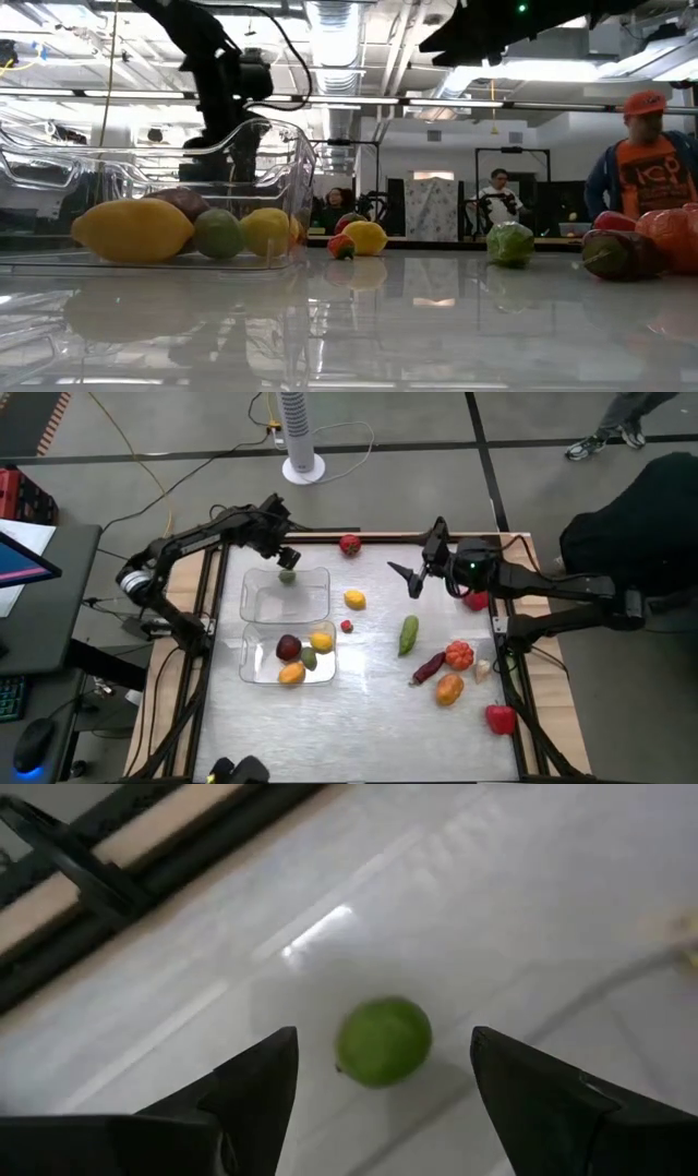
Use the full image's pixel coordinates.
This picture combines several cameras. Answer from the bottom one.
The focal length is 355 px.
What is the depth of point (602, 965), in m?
0.224
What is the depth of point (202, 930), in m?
0.203
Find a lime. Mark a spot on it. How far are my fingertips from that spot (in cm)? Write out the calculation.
Where the fingertips would meet: pixel (385, 1044), depth ~ 11.0 cm
Lime: pixel (383, 1043), depth ~ 17.9 cm
Ahead = object depth - fingertip depth = 17.9 - 11.0 = 6.9 cm
Right of the fingertips ~ 0.5 cm
Down from the fingertips ~ 1.1 cm
Total distance = sqrt(ahead**2 + right**2 + down**2) = sqrt(6.9**2 + 0.5**2 + 1.1**2) = 7.0 cm
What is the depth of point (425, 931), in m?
0.214
